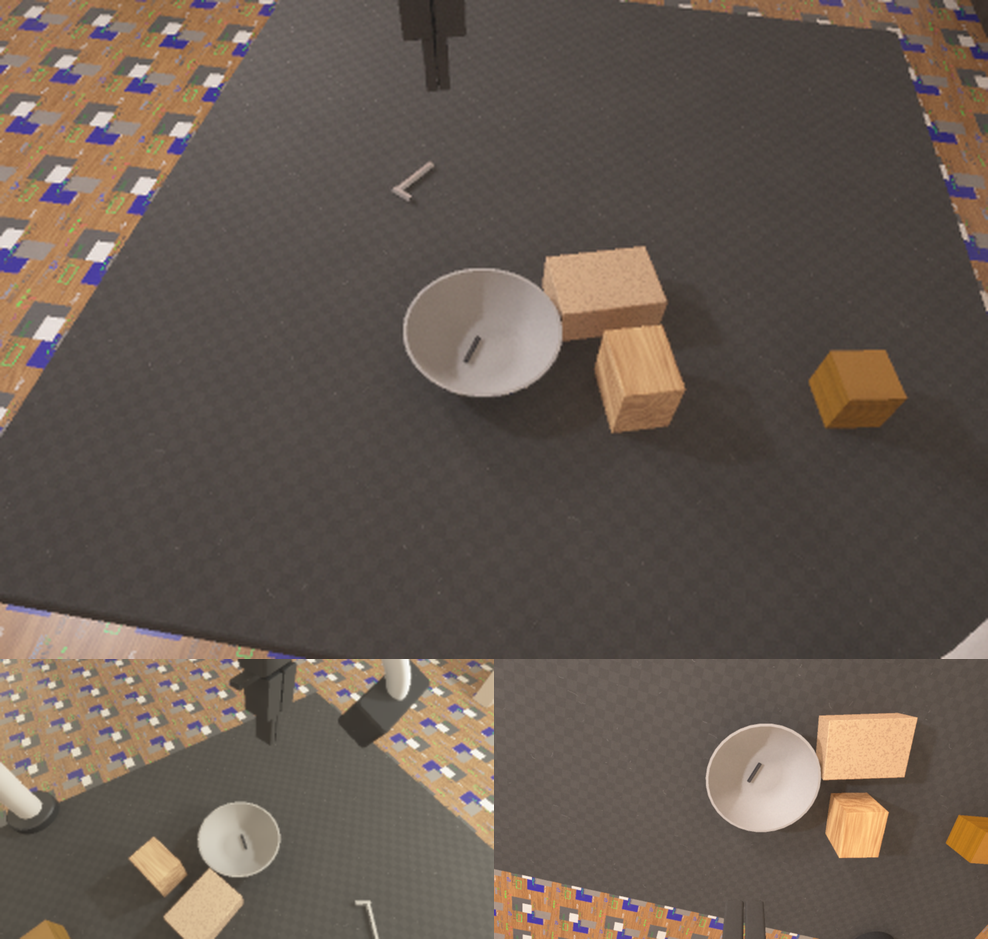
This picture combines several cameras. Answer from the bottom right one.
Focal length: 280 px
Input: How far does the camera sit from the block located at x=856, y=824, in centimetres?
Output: about 34.2 centimetres
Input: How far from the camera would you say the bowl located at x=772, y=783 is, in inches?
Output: about 15.0 inches
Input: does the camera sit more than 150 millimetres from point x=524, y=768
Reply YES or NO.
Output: YES
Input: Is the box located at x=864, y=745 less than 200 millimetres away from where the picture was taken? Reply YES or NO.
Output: NO
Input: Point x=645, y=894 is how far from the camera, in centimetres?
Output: about 46.2 centimetres
